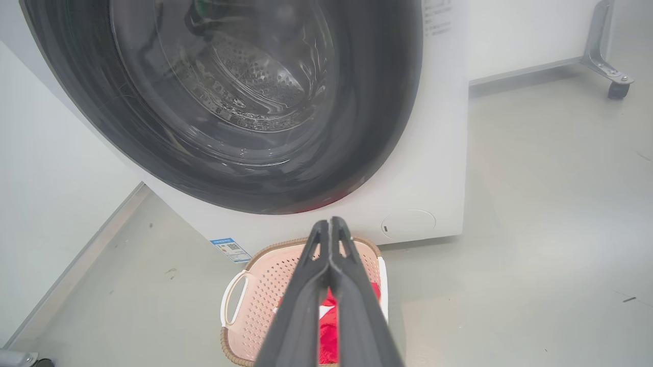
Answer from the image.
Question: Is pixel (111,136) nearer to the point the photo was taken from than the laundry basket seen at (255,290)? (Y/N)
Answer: Y.

